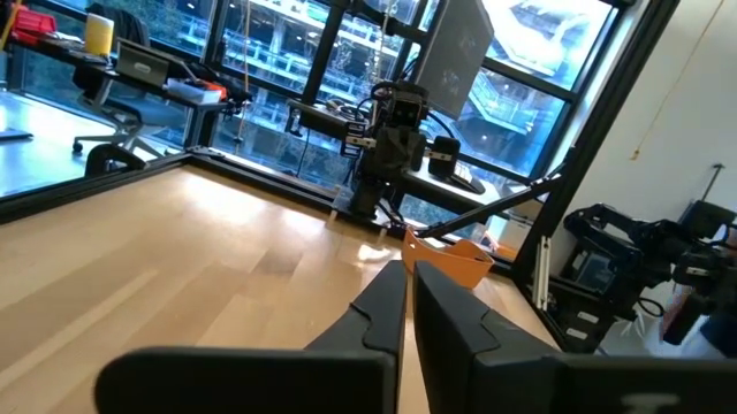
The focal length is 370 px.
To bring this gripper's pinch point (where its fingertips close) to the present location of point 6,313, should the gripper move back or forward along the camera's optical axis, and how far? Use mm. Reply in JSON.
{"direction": "forward", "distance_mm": 181}

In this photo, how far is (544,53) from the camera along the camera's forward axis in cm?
342.6

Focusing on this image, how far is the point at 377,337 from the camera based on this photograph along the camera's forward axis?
6.1cm

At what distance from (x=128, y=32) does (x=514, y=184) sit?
3494mm

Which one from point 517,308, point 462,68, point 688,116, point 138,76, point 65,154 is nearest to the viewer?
point 517,308

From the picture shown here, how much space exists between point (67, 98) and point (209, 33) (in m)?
1.42

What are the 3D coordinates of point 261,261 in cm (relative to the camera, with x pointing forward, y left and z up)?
(50.0, 14.8, -6.9)

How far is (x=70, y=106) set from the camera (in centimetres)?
336.1

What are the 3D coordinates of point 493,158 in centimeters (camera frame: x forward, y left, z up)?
(363.6, -118.7, 51.4)

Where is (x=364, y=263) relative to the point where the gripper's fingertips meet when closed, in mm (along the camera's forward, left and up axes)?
(503, 23, -69)

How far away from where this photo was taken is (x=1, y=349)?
26.4cm

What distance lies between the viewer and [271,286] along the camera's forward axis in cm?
45.3

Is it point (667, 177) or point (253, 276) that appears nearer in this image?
point (253, 276)

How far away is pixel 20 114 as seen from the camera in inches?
117.31

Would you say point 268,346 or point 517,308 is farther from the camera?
point 517,308

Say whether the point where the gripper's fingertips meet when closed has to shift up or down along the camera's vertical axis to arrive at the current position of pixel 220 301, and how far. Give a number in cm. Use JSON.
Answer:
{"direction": "down", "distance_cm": 7.8}

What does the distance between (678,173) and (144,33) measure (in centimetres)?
442.5

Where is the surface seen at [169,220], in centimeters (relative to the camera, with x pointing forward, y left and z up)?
(51.1, 27.9, -1.3)

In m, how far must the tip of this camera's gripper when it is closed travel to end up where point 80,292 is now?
0.36

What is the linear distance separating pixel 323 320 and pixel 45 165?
2.90m

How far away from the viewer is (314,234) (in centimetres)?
65.2

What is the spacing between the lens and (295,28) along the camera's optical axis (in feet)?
10.98

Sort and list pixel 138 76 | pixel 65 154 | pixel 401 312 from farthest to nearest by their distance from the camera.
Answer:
pixel 65 154 → pixel 138 76 → pixel 401 312

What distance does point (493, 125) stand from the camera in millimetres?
3575

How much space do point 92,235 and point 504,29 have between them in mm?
3749

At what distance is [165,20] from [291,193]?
3507mm
